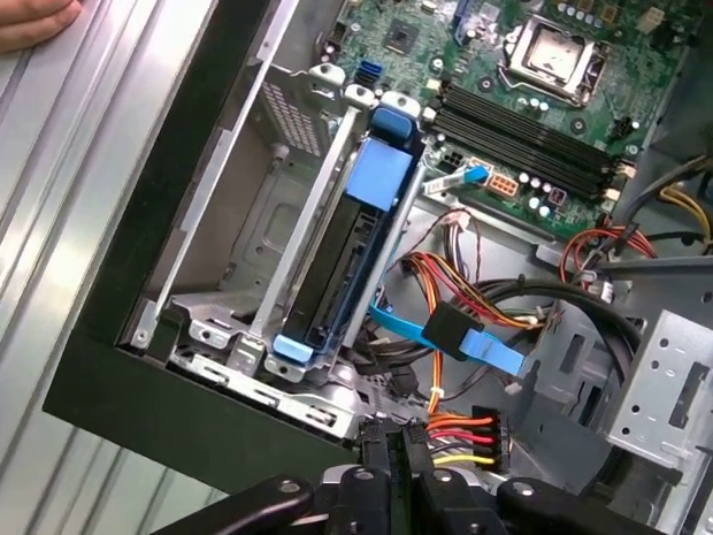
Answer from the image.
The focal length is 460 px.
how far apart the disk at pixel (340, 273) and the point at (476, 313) Straight line: 4.8 inches.
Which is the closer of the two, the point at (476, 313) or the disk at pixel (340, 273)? The disk at pixel (340, 273).
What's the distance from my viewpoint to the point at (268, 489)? It's 4.1 inches away.
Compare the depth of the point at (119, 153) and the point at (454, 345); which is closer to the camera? The point at (454, 345) is in front.
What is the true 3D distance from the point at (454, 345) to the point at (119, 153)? roughly 12.8 inches
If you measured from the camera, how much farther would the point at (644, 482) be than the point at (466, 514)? 4.3 inches more distance.
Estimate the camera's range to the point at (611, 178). Roughly 12.7 inches from the viewpoint.
